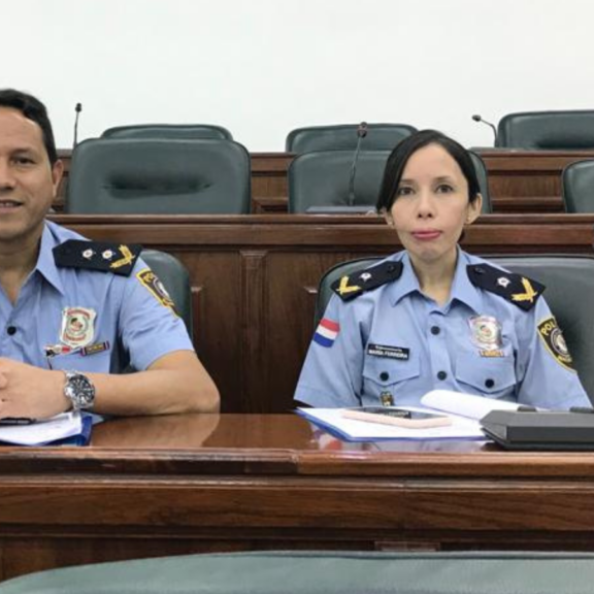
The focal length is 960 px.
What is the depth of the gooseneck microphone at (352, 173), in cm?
259.8
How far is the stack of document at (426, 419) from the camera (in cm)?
108.4
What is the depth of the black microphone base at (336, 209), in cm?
217.2
